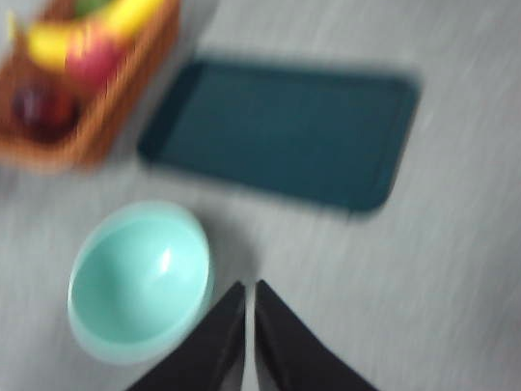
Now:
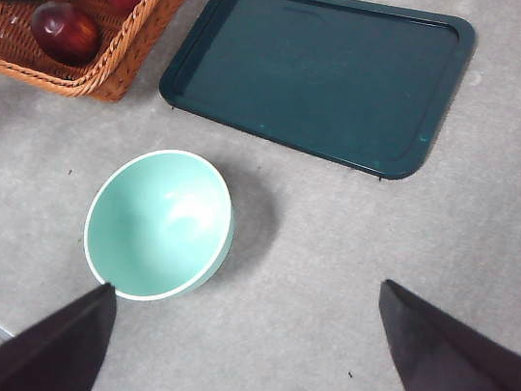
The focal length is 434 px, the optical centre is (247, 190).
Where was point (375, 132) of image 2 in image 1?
[340, 175]
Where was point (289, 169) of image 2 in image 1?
[265, 215]
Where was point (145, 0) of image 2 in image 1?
[117, 73]
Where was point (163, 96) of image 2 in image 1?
[142, 157]
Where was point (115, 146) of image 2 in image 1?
[97, 207]
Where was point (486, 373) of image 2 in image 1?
on the gripper
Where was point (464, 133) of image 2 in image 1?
[420, 170]
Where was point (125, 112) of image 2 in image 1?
[106, 174]
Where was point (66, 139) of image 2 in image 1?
[49, 204]
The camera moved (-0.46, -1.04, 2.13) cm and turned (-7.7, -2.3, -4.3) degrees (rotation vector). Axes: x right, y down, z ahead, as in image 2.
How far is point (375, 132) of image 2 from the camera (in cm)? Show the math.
In image 1: (340, 175)
Lens distortion: small
With the camera's turn undone = (340, 175) rotated by (7.7, 2.3, 4.3) degrees = (363, 123)
Disparity in x = 363 - 375 = -12 px
Pixels from centre = 363 - 247 = 116 px
Depth = (focal length · move right - pixels from centre · move ahead) / disparity = (434 · (-0.46) - 116 · 2.13) / (-12) = (-199.64 - 247.08) / (-12) = -446.72 / (-12) = 37.2 cm
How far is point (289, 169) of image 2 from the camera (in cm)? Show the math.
In image 1: (265, 215)
Lens distortion: small
With the camera's turn undone = (265, 215) rotated by (7.7, 2.3, 4.3) degrees = (283, 159)
Disparity in y = 159 - 169 = -10 px
Pixels from centre = 159 - 190 = -31 px
Depth = (focal length · move down - pixels from centre · move ahead) / disparity = (434 · (-1.04) - (-31) · 2.13) / (-10) = (-451.36 - (-66.03)) / (-10) = -385.33 / (-10) = 38.5 cm
